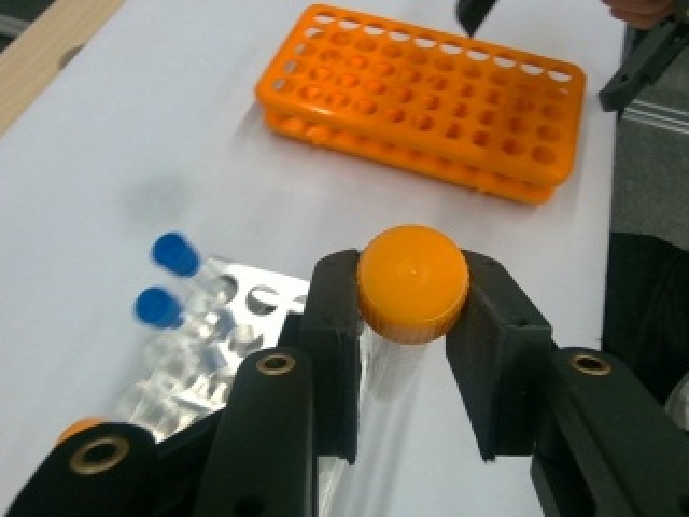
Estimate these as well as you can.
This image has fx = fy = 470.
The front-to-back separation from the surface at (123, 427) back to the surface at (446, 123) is 27.9 cm.
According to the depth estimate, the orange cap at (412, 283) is 9.2 cm from the camera.
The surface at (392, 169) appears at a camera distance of 38.2 cm.
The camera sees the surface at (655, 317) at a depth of 42.3 cm.
